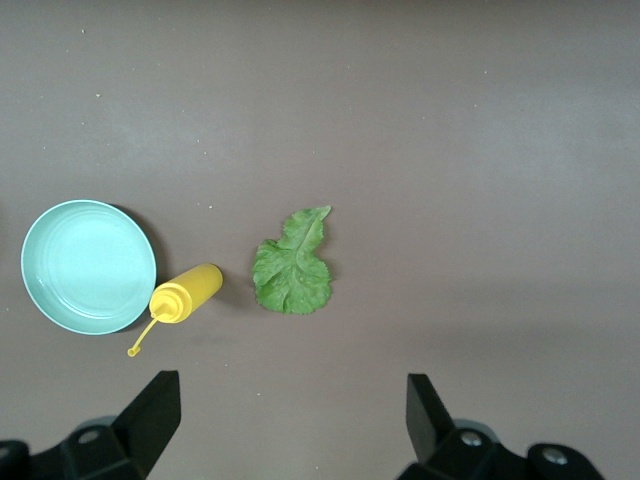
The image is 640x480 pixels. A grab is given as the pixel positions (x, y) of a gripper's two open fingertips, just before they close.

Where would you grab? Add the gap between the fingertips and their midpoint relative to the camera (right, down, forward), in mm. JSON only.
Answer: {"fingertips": [[153, 280], [186, 326]], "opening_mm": 66, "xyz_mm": [-178, 73, 453]}

